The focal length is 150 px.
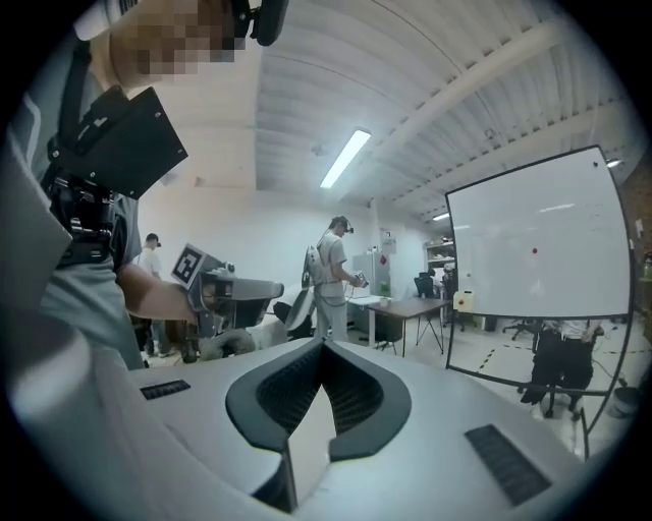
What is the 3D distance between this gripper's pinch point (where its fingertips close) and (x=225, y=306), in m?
0.26

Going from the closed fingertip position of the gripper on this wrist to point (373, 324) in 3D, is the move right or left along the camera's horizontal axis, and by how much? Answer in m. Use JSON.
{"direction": "right", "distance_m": 0.941}

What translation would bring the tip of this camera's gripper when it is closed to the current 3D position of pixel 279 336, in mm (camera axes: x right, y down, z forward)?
(-794, 1508, 2651)

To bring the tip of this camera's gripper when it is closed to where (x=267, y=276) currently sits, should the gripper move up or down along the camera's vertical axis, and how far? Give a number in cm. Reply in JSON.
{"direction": "down", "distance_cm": 39.6}

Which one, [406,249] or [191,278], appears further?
[406,249]

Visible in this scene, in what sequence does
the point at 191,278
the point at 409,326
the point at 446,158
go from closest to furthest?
1. the point at 191,278
2. the point at 446,158
3. the point at 409,326

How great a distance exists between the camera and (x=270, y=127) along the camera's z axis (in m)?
1.98

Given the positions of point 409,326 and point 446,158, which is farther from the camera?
point 409,326

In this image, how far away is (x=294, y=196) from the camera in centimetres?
378.8

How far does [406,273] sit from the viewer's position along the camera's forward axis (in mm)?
4600

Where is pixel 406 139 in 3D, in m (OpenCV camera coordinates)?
(1.345, -1.821, 1.904)

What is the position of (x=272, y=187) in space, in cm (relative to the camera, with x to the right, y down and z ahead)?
(-121.1, -170.9, 360.3)

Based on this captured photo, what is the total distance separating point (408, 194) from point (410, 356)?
4.11 meters

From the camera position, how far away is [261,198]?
136.52 inches

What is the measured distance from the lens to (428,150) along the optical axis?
2277 mm

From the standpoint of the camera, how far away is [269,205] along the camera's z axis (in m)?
3.52

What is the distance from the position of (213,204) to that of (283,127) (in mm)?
2313

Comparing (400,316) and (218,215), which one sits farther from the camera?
(218,215)

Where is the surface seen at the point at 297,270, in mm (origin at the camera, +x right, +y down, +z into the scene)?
(-536, 330, 3565)

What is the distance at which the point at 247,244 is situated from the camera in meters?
3.24

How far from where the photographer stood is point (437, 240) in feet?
15.67

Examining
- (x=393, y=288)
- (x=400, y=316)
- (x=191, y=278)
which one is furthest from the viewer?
(x=393, y=288)

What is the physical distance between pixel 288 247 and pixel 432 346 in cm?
358.4

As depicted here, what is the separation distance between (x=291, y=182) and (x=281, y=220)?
1.00 meters

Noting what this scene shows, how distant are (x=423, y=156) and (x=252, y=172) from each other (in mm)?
3505

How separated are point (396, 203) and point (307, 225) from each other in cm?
302.4

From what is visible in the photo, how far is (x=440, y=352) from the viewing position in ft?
6.40
